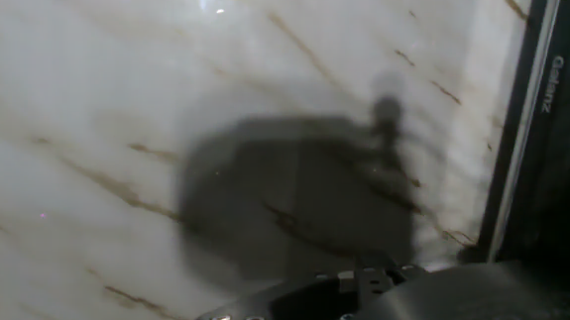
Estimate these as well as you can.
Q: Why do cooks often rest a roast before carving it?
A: So it keeps more of its juices.
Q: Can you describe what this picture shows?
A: A pale, marble-patterned surface with a large blurry shadow across it, part of a black appliance at the right edge, and dark gripper parts along the bottom.
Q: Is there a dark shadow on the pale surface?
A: Yes, there is.
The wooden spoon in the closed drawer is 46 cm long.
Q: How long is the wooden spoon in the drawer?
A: 46 cm
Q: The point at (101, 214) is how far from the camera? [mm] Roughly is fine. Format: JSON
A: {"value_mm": 390}
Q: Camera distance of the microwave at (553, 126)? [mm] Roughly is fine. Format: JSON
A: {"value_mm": 362}
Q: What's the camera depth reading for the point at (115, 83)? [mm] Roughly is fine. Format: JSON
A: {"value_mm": 364}
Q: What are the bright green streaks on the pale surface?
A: The streaks on the pale surface are brown, not bright green.
